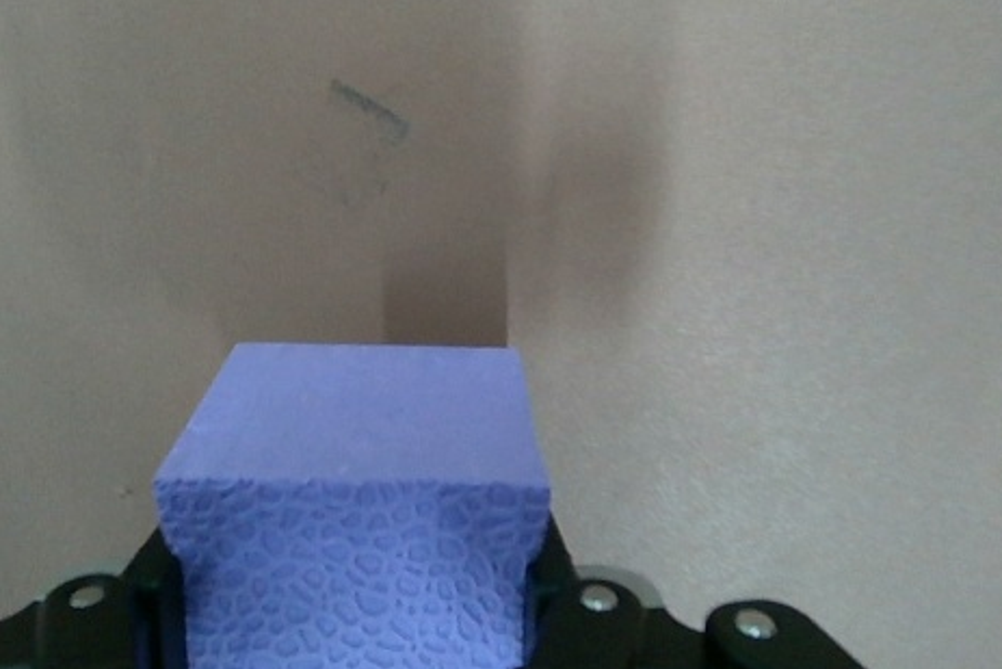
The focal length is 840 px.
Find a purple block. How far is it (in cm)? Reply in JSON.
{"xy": [356, 494], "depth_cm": 12.5}
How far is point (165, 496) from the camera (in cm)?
12.5
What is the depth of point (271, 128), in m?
0.190
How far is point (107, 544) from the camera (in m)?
0.223
